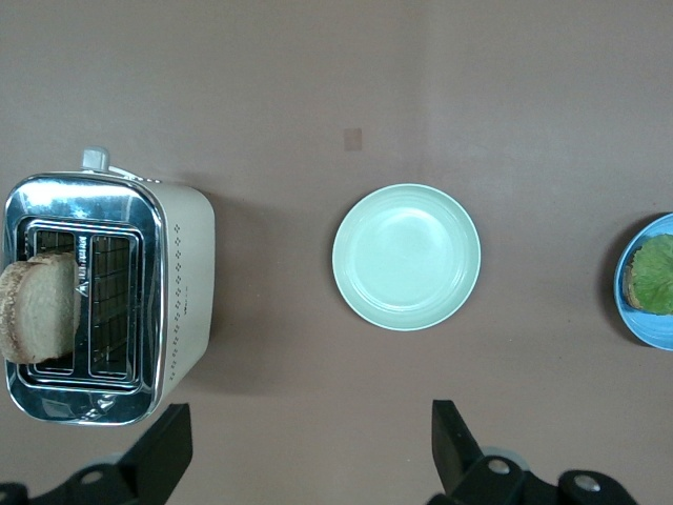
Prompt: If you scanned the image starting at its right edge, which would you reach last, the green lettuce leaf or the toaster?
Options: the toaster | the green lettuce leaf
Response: the toaster

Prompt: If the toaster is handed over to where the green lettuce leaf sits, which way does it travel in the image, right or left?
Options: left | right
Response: right

